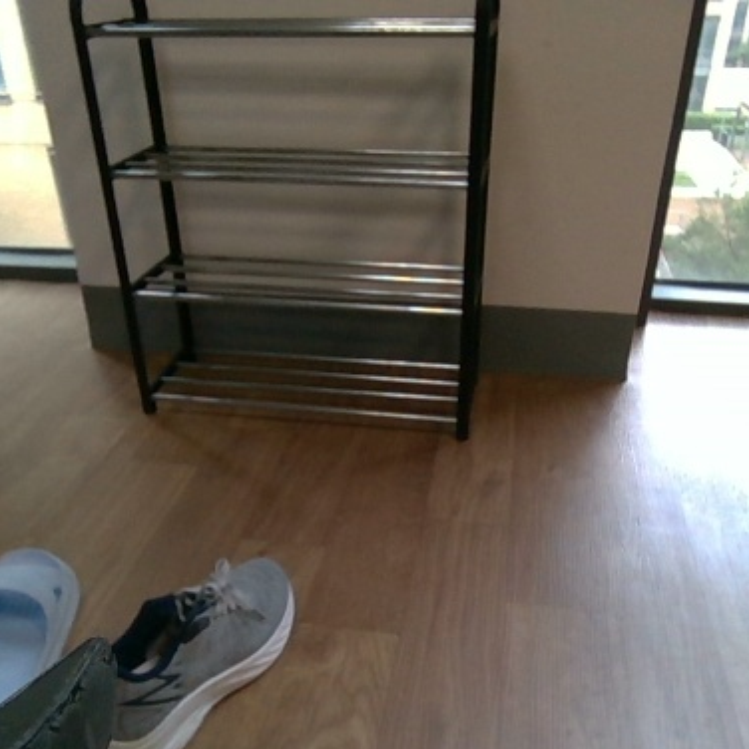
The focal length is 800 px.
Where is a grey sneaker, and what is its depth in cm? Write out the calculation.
Location: (198, 636)
Edge pixels: (136, 615), (220, 701)
Span in pixels = sqrt((220 - 136)^2 + (701 - 615)^2) = 120 px
True span ≈ 10.9 cm
Distance = focal length * true span / span in pixels = 800 * 10.9 / 120 = 72.7 cm
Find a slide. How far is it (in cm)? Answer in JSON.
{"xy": [14, 624], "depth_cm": 77.5}
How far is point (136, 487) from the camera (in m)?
1.064
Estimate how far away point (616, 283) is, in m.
1.257
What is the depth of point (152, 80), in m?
1.161
